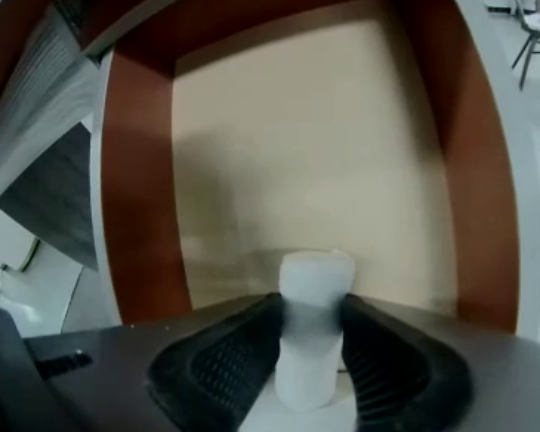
What is the Euclidean distance between point <160, 34> and point <231, 153>? (in m) Round it. That's roughly 0.10 meters.
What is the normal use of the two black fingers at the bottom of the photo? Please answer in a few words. Gripping and holding objects
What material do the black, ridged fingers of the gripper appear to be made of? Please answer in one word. Rubber
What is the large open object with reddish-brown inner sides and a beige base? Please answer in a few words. An open drawer
distance from point <361, 358> to point <108, 132>? (in m) Round it. Somewhere around 0.16 meters.
Of point <170, 95> and point <361, 358>, is the latter farther from the camera? No.
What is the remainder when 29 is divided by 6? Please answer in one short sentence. The remainder is 5.
Tell me how far into the scene the drawer at <138, 200> sits, measured from the camera. (in m) Round it. It's roughly 0.13 meters from the lens.
